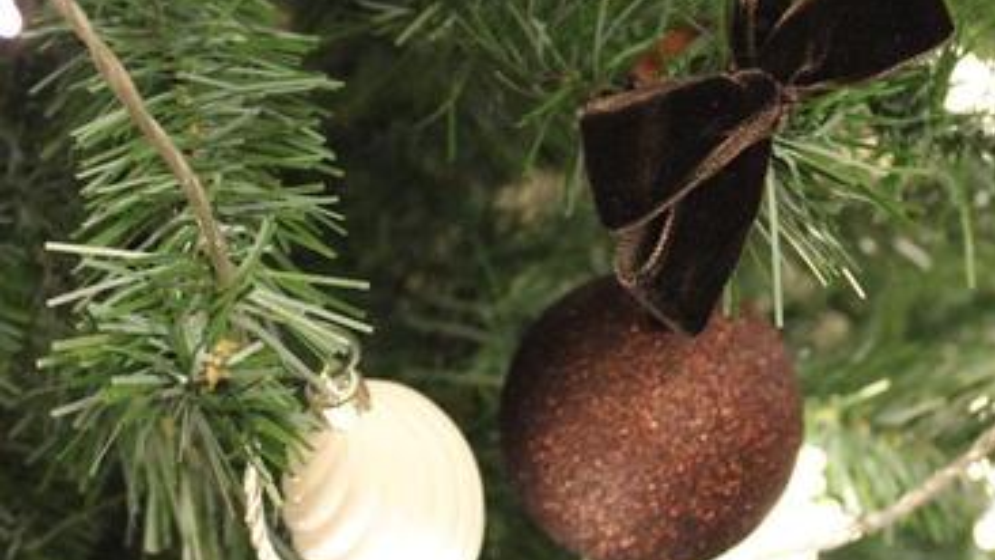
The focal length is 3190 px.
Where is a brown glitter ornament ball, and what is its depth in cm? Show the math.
Position in the image: (648, 430)
Endpoints: (504, 400), (795, 460)
Size in pixels = sqrt((795 - 504)**2 + (460 - 400)**2) = 297 px
Physical size ~ 7.4 cm
Depth = focal length * physical size / size in pixels = 3190 * 7.4 / 297 = 79.5 cm
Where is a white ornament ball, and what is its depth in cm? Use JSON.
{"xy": [387, 504], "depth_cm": 77.1}
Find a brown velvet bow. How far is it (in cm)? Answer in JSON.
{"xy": [740, 110], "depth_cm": 74.3}
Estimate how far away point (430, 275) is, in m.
0.987
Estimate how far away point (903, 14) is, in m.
0.742
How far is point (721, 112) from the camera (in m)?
0.739
